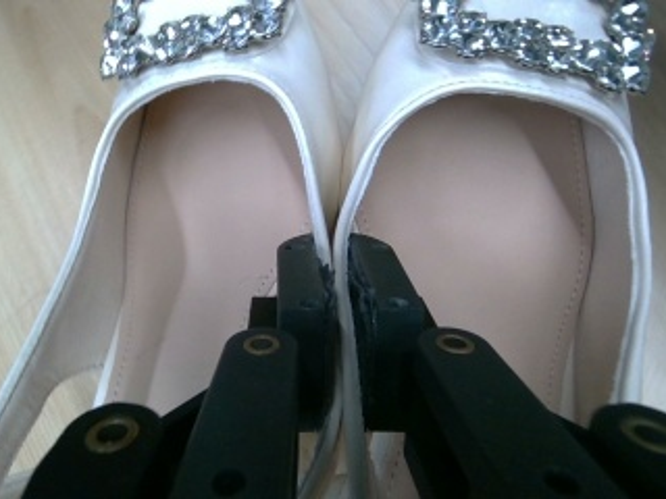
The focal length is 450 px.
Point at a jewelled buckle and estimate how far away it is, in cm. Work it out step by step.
Location: (542, 46)
Endpoints: (433, 46), (652, 46)
Span in pixels = 652 - 433 = 219 px
True span ~ 4.2 cm
Depth = focal length * true span / span in pixels = 450 * 4.2 / 219 = 8.6 cm
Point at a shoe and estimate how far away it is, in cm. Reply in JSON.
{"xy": [492, 167], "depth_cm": 11.0}
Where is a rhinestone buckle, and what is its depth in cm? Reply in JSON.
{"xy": [202, 34], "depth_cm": 9.3}
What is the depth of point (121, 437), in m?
0.059
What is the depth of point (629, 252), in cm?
9.1
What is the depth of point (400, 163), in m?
0.118
